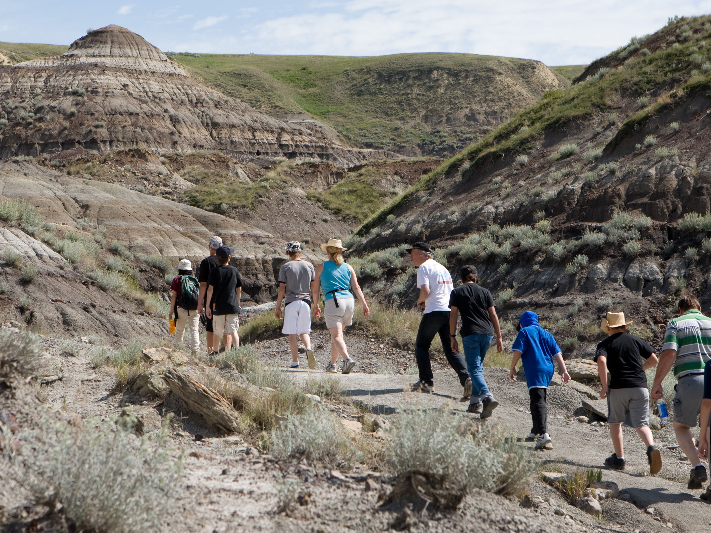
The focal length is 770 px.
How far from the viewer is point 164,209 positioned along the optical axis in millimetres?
40362

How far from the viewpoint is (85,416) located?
613 centimetres

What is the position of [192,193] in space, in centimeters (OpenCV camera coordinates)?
(-1159, -519, 5350)

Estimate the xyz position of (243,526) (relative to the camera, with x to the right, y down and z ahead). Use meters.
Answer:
(-0.65, 1.51, 4.36)

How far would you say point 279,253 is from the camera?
138ft

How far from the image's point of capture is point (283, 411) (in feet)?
22.4

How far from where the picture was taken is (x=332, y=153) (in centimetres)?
8023

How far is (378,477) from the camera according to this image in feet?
17.3

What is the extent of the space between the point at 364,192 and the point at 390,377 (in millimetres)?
50449

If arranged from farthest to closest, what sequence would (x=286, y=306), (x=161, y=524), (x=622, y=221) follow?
(x=622, y=221) → (x=286, y=306) → (x=161, y=524)

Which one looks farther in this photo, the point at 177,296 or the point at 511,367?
the point at 177,296

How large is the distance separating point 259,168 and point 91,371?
6198 cm

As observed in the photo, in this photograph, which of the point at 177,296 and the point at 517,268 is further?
the point at 517,268

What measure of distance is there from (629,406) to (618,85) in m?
26.8

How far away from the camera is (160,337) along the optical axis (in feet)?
79.7

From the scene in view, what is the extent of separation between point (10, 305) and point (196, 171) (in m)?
38.1

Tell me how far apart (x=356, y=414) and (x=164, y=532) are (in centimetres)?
406

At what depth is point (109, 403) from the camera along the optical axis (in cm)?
667

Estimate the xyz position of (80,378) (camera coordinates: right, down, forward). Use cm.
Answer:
(-276, 112, 742)

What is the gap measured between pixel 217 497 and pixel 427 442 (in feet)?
4.51

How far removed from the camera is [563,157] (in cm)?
2940

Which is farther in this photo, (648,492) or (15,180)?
(15,180)

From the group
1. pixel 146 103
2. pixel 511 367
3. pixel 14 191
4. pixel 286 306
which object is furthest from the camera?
pixel 146 103
